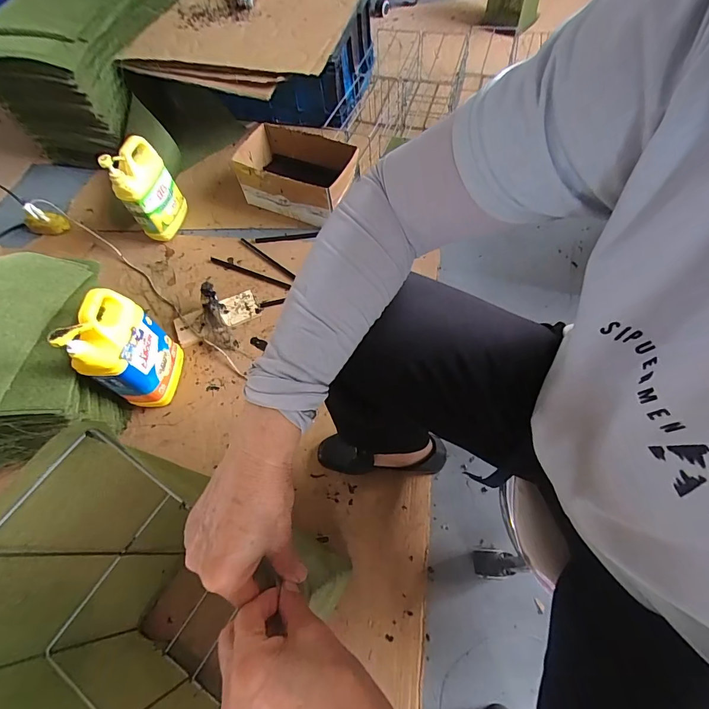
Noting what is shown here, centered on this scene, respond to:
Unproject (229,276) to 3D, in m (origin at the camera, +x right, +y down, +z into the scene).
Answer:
(-0.316, -0.196, 0.968)

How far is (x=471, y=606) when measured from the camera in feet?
2.077

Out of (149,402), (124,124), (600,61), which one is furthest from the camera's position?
(124,124)

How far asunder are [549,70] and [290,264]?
0.823 metres

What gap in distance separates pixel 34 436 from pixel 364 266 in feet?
2.499

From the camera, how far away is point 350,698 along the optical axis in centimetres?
21.6

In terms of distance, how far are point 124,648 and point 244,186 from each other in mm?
985

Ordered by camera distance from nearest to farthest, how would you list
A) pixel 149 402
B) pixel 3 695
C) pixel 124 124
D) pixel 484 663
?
pixel 3 695
pixel 484 663
pixel 149 402
pixel 124 124

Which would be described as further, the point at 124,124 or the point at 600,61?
the point at 124,124

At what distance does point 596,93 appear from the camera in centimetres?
18.2

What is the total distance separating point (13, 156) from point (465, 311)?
1600mm

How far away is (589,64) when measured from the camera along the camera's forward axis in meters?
0.180

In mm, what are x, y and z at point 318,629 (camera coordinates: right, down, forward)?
(-23, 180, 251)

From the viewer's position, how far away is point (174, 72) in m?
0.984

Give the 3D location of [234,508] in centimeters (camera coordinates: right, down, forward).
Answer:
(-7.9, 10.2, 25.4)

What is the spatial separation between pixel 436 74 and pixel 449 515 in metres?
1.290

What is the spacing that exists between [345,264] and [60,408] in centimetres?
63.5

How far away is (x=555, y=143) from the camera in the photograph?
0.205 meters

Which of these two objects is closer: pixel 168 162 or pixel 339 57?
pixel 339 57

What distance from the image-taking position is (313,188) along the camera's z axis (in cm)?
90.9

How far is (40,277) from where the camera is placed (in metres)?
0.735

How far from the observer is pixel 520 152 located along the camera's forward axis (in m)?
0.217

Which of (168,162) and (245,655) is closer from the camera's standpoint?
(245,655)
